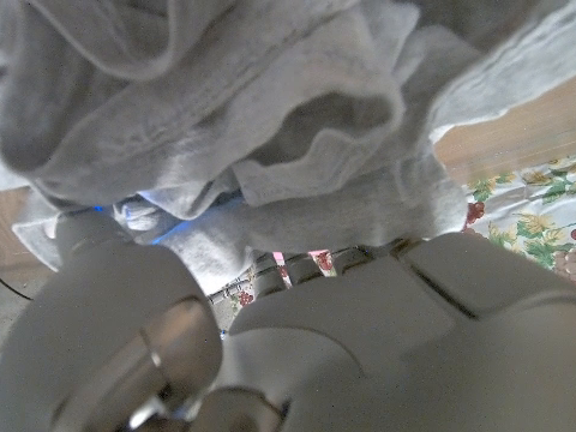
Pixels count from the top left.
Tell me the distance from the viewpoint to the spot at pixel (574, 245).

0.490 meters or so.

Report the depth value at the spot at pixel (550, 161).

Roughly 0.478 meters from the viewpoint.

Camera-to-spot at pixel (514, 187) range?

0.536 meters, roughly.

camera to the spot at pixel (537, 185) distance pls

The depth is 0.517 meters.

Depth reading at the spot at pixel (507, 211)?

It's 0.540 meters away.

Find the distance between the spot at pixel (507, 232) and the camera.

Roughly 0.540 meters.

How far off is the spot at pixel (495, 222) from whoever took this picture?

Estimated at 0.552 meters.

